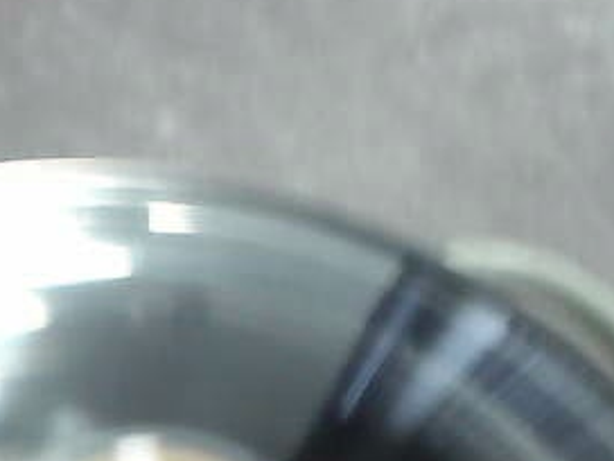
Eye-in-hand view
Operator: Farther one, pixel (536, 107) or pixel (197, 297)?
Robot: Pixel (536, 107)
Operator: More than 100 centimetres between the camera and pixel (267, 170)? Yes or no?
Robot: No
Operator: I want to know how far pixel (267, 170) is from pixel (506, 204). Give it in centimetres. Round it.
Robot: Around 10 centimetres
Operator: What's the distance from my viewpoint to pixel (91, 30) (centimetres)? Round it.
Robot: Around 48 centimetres
